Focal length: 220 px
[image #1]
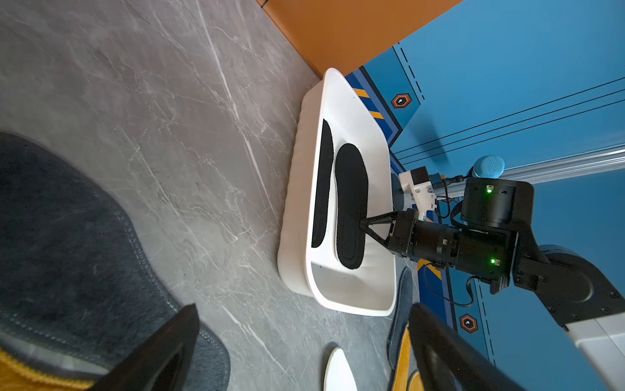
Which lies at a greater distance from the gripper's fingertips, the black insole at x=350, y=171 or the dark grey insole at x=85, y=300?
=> the black insole
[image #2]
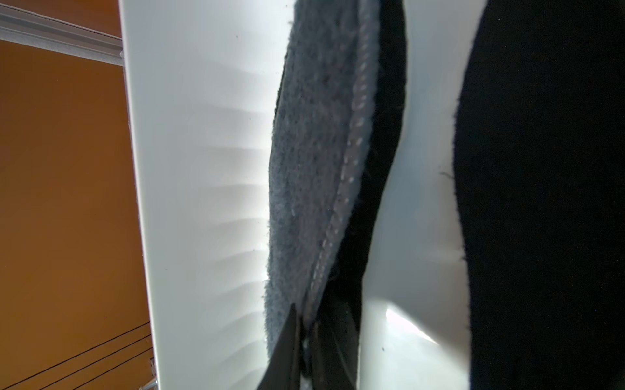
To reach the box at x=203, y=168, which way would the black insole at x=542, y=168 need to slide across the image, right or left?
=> left
